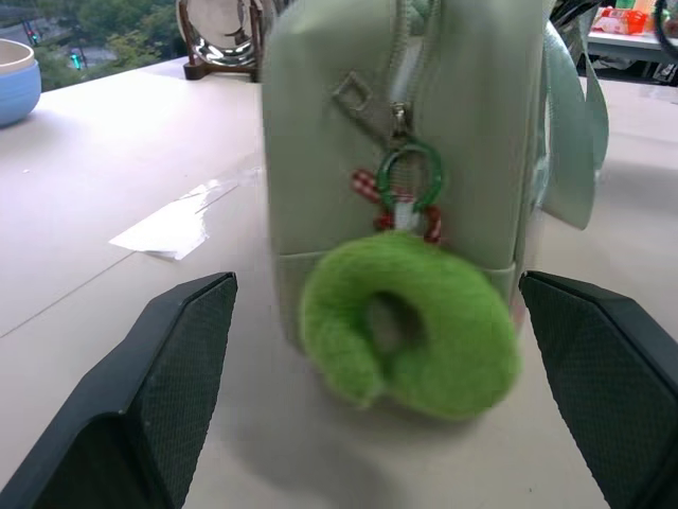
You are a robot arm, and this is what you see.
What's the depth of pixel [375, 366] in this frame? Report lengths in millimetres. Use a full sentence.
In this image, the depth of pixel [375, 366] is roughly 137 millimetres.

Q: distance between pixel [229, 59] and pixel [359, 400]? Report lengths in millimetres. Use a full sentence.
A straight line from pixel [229, 59] to pixel [359, 400] would be 607 millimetres long.

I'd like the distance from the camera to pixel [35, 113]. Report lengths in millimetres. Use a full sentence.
The z-distance from the camera to pixel [35, 113] is 452 millimetres.

